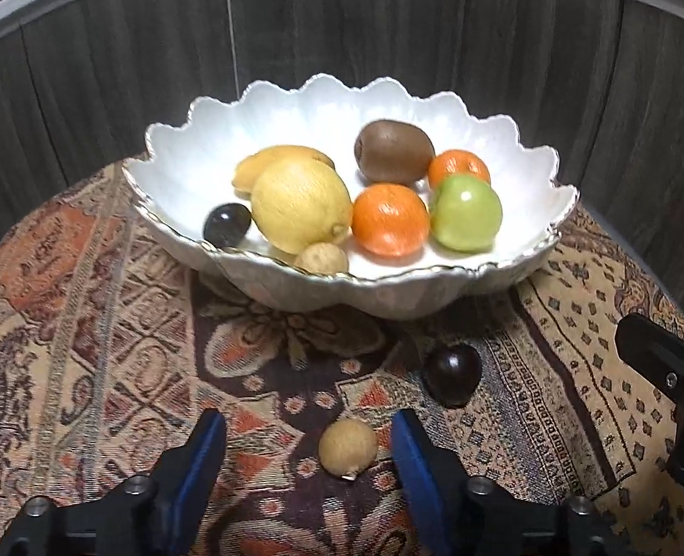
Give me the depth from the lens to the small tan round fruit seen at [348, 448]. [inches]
4.8 inches

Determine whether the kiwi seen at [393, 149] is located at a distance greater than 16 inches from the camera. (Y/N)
N

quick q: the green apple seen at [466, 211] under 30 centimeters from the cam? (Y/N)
Y

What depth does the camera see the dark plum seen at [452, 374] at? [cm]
14.6 centimeters

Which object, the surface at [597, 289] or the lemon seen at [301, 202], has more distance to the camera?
the surface at [597, 289]

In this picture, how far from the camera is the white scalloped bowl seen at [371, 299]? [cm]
13.4 centimeters

